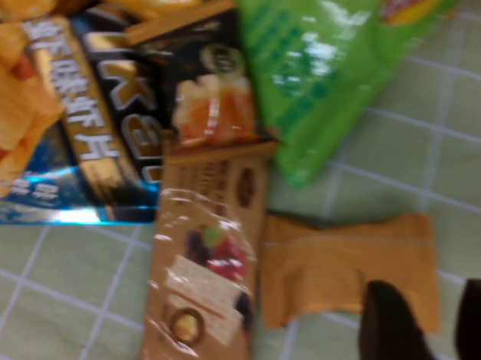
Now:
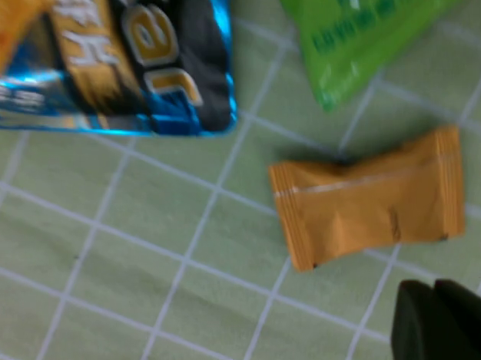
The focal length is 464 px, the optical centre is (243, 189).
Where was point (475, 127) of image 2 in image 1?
[439, 202]
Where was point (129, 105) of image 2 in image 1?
[134, 197]
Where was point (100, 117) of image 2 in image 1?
[107, 209]
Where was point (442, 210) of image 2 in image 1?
[422, 273]
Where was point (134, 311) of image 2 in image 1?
out of view
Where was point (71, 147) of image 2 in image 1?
[82, 241]
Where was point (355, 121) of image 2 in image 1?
[331, 203]
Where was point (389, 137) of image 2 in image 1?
[363, 215]
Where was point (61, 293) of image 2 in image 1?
out of view
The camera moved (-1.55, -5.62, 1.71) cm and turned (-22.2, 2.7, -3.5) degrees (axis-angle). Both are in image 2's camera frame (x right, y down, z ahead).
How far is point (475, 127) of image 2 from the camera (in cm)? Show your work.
Same point in image 1: (439, 202)
Lens distortion: small
Without the rotation = (439, 202) rotated by (22.2, -2.7, 3.5) degrees = (429, 29)
Disparity in y = 29 - 127 = -98 px
Pixels from centre = 29 - 189 = -160 px
Depth = (focal length * move down - pixels from centre * move ahead) / disparity = (464 * (-5.62) - (-160) * 1.71) / (-98) = (-2607.68 - (-273.6)) / (-98) = -2334.08 / (-98) = 23.8 cm
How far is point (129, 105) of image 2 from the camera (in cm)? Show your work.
Same point in image 1: (134, 197)
Lens distortion: small
Without the rotation = (134, 197) rotated by (22.2, -2.7, 3.5) degrees = (107, 0)
Disparity in y = 0 - 105 = -105 px
Pixels from centre = 0 - 189 = -189 px
Depth = (focal length * move down - pixels from centre * move ahead) / disparity = (464 * (-5.62) - (-189) * 1.71) / (-105) = (-2607.68 - (-323.19)) / (-105) = -2284.49 / (-105) = 21.8 cm
